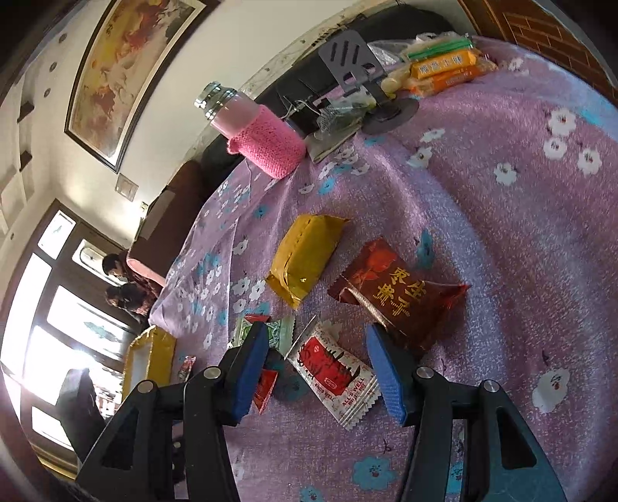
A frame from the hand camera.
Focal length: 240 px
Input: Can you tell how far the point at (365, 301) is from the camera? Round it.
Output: 0.12 metres
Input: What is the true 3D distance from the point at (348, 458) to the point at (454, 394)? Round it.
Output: 0.08 metres
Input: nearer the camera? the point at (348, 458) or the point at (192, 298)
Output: The point at (348, 458)
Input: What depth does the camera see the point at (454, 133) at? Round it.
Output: 0.15 metres
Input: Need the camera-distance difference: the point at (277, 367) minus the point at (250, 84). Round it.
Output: -1.01 metres
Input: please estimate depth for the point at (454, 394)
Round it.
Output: 0.06 metres
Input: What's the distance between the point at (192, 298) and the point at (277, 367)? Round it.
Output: 0.26 metres
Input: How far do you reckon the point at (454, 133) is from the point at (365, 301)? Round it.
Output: 0.16 metres
